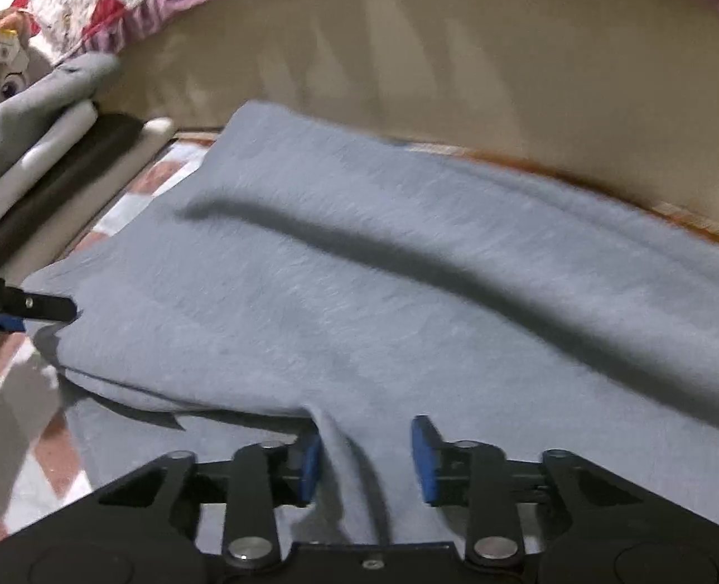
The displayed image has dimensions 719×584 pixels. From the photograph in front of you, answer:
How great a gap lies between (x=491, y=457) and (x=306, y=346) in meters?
0.114

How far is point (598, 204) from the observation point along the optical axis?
20.2cm

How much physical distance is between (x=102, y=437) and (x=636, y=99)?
38.3 centimetres

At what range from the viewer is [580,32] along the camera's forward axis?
0.195m

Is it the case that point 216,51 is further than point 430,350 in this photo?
Yes

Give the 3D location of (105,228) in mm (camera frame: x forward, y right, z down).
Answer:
(399, -284, -76)

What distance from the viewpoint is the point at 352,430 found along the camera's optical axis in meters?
0.156

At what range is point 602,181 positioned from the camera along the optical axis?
0.861ft

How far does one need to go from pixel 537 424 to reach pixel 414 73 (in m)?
0.269

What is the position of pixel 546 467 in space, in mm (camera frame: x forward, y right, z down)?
(79, 41, 38)

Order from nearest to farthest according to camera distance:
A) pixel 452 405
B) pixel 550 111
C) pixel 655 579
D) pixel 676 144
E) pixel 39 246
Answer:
pixel 655 579 < pixel 452 405 < pixel 676 144 < pixel 550 111 < pixel 39 246

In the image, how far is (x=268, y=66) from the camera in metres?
0.363

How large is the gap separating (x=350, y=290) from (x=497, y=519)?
151mm

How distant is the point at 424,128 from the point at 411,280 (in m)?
0.188

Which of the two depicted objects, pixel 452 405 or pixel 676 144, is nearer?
pixel 452 405

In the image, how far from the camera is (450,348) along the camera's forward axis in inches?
6.87

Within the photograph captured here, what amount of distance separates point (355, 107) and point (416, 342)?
0.843ft

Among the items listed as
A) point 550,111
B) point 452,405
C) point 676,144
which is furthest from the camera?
point 550,111

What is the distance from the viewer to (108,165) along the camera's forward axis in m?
0.424

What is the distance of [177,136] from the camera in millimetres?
514

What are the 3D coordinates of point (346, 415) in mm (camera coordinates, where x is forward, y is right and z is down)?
(161, -5, 49)

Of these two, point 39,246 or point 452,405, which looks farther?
point 39,246

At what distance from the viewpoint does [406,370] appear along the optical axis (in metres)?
0.172
